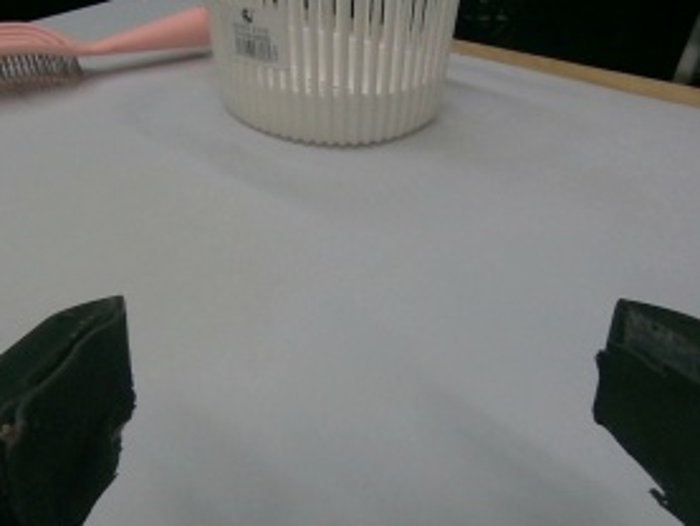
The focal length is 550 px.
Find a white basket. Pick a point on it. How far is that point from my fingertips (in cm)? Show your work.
Where the fingertips would meet: pixel (351, 327), depth ≈ 11.2 cm
White basket: pixel (332, 59), depth ≈ 28.7 cm
Ahead = object depth - fingertip depth = 28.7 - 11.2 = 17.5 cm
Right of the fingertips ≈ 0.4 cm
Down from the fingertips ≈ -13.0 cm
Straight-line distance = sqrt(ahead^2 + right^2 + down^2) = sqrt(17.5^2 + 0.4^2 + (-13.0)^2) = 21.8 cm
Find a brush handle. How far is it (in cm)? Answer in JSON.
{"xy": [175, 31], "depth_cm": 43.0}
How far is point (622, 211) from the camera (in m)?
0.265
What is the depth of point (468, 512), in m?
0.153
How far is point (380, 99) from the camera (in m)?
0.304
